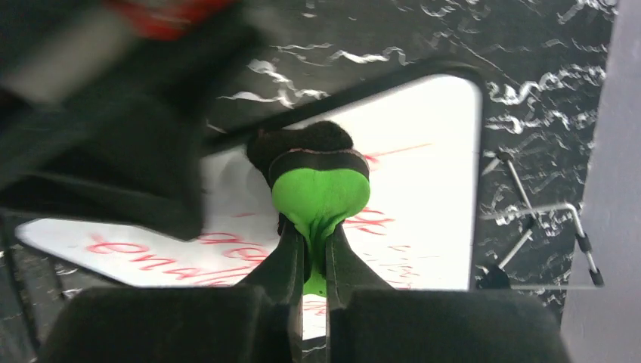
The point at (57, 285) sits 10.5 inches from the camera.
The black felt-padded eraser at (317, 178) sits 4.4 inches from the camera.
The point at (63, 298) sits 10.7 inches from the camera.
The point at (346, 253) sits 4.0 inches from the camera.
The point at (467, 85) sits 4.2 inches from the camera.
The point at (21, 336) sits 10.5 inches from the camera.
